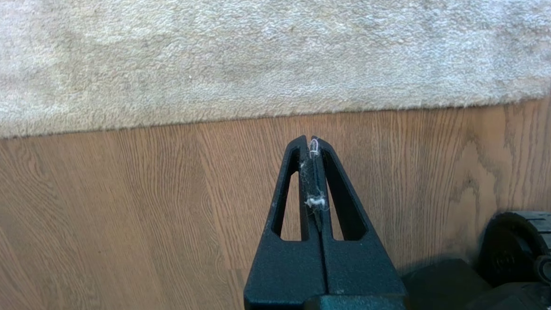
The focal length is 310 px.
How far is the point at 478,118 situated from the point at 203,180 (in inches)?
16.55

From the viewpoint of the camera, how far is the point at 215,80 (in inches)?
16.49

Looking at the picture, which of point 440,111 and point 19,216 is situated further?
point 19,216

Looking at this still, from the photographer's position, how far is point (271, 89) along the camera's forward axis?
1.371 ft

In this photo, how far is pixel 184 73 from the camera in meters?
0.42

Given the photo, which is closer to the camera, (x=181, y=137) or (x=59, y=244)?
(x=181, y=137)

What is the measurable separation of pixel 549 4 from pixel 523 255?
31.4cm

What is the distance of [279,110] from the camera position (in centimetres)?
43.0

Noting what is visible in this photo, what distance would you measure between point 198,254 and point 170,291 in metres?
0.12

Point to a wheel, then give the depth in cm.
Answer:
(532, 243), 39.3 cm

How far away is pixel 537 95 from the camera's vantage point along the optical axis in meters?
0.39

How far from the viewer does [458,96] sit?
387 mm

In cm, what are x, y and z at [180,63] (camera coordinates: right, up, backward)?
(-12.7, 12.2, -41.4)

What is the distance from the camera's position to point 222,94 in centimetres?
42.6

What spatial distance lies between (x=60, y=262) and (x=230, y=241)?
0.34 m

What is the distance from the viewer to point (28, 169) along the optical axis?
50.9 centimetres

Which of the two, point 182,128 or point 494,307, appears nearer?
point 494,307

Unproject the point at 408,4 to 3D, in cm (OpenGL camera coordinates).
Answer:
(16.0, 18.2, -36.7)
